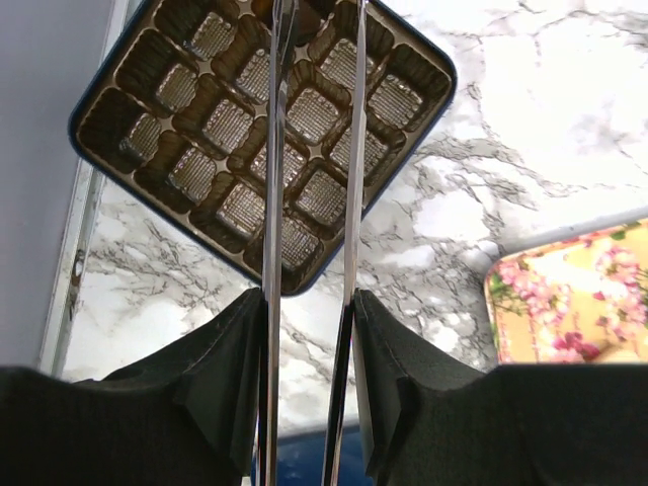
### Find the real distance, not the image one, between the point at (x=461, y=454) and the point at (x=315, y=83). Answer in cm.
28.2 cm

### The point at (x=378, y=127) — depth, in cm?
28.4 cm

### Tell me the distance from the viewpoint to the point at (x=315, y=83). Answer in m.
0.286 m

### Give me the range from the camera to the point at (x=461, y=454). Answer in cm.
4.2 cm

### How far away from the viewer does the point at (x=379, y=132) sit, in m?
0.287 m

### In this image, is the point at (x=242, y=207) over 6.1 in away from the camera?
Yes

